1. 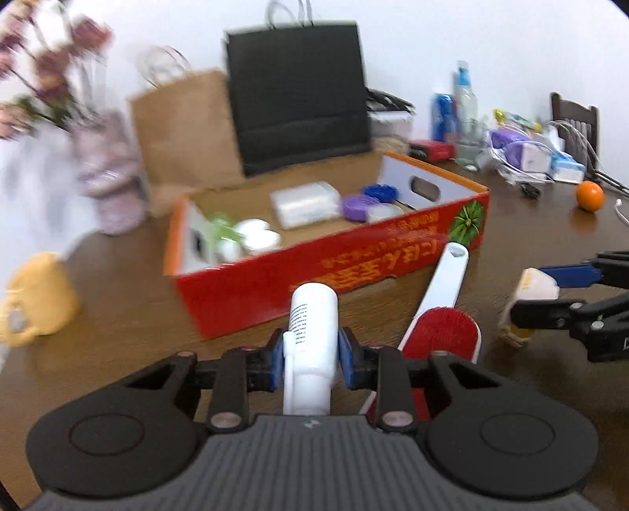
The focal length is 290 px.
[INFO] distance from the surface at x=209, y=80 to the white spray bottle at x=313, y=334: 21.0 inches
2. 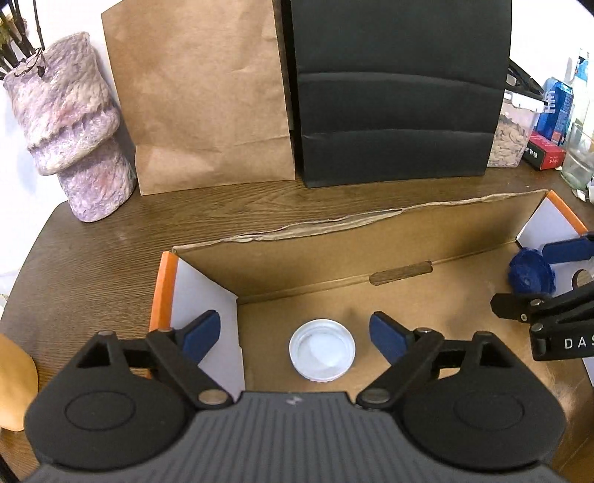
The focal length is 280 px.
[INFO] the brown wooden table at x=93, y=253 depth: 10.2 inches
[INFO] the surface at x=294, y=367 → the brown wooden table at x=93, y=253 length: 10.3 inches
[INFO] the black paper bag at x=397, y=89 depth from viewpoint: 9.1 inches
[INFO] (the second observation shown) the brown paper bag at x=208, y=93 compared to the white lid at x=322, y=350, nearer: The white lid
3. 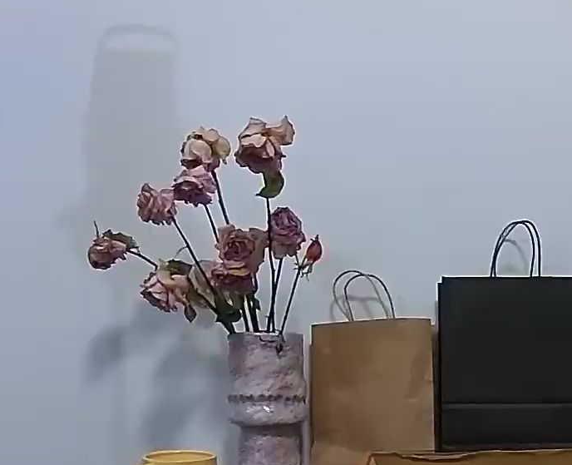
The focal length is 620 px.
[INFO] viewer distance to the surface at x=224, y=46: 48.7 inches
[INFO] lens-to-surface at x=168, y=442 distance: 43.0 inches
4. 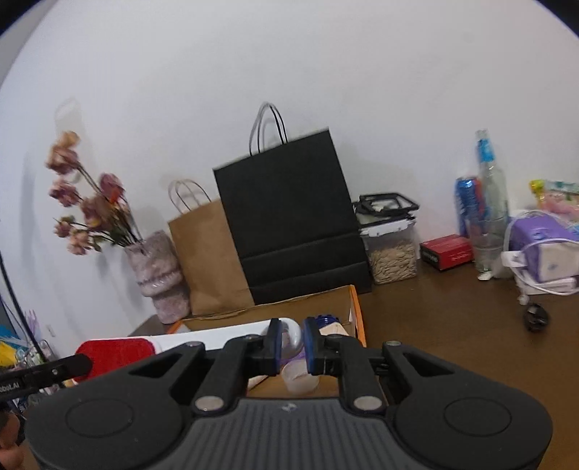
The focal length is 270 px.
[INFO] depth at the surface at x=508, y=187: 18.6 inches
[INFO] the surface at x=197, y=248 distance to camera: 24.9 inches
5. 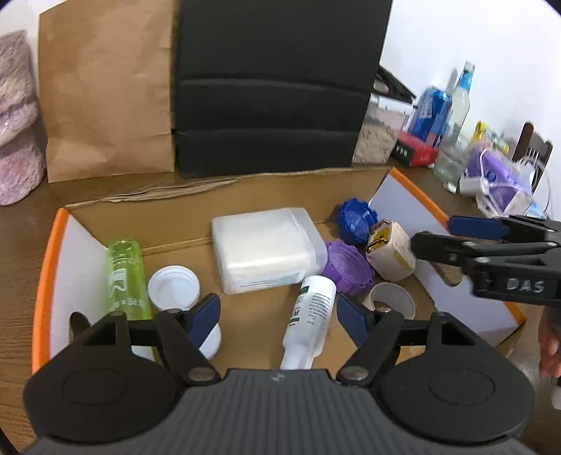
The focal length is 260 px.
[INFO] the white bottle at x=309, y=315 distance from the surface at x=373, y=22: 13.4 inches
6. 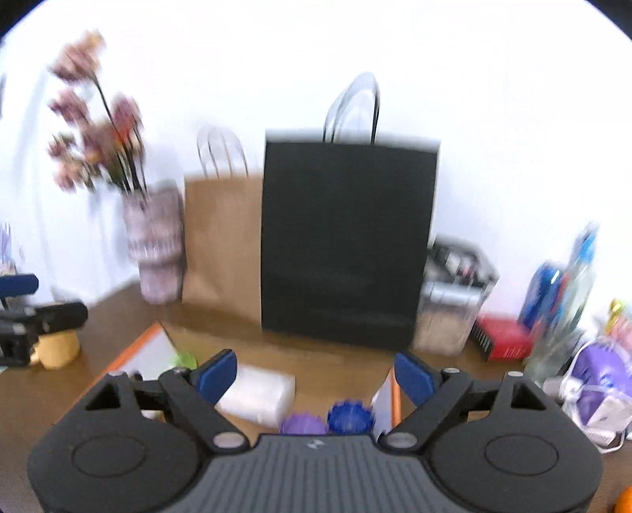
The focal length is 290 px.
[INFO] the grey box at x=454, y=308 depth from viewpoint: 16.6 inches
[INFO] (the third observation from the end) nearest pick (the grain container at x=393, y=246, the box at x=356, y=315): The box
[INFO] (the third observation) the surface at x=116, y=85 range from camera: 50.3 inches
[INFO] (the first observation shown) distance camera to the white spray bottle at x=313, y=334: 5.3 inches
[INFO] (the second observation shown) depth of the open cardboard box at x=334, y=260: 7.6 inches
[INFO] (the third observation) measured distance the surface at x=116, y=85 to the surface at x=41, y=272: 16.4 inches
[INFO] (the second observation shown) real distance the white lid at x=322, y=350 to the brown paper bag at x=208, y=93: 10.4 inches
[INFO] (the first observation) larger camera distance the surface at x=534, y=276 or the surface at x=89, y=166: The surface at x=89, y=166
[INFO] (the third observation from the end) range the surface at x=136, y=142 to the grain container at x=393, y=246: 28.6 inches
